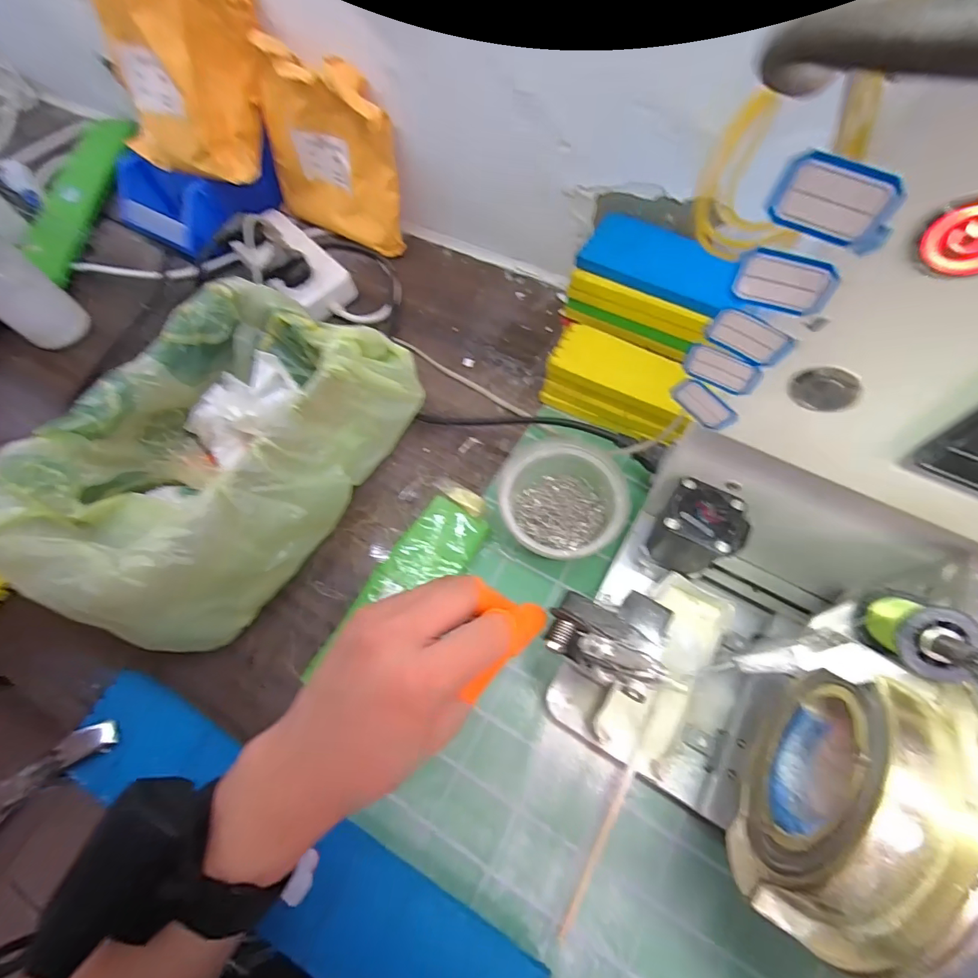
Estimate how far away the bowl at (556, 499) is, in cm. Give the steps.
Endpoints: (497, 499), (631, 499)
Actual size ≈ 11.1 cm
Apparent size = 631 − 497 = 134 px
Focal length ≈ 460 px
Distance = focal length × actual size ÷ apparent size = 460 × 11.1 ÷ 134 = 38.1 cm
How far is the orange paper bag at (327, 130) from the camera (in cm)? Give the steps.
Endpoints: (253, 32), (402, 254)
Actual size ≈ 29.6 cm
Apparent size = √((402 − 253)² + (254 − 32)²) = 267 px
Distance = focal length × actual size ÷ apparent size = 460 × 29.6 ÷ 267 = 51.0 cm
